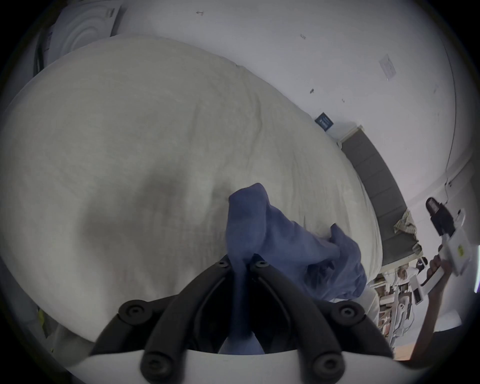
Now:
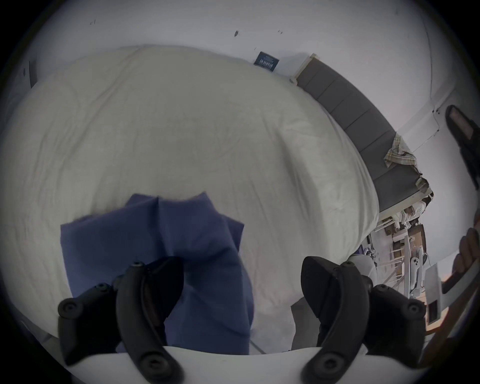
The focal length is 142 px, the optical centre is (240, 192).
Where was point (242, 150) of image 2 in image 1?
[332, 206]
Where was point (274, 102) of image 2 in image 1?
[337, 170]
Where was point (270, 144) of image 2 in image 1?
[340, 204]
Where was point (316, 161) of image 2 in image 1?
[355, 221]
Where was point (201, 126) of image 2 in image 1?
[318, 184]
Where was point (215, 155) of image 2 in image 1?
[325, 207]
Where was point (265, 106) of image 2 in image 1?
[335, 174]
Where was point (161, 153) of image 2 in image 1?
[309, 197]
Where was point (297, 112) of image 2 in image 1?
[347, 181]
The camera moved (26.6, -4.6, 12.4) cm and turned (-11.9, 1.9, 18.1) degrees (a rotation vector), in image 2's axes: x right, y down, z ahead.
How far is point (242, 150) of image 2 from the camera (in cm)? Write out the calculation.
Match in image 1: (332, 206)
Lens distortion: too large to triangulate
Estimated depth ≈ 27.0 cm
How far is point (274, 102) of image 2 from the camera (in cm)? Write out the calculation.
Match in image 1: (337, 170)
Lens distortion: too large to triangulate
Estimated depth ≈ 44.0 cm
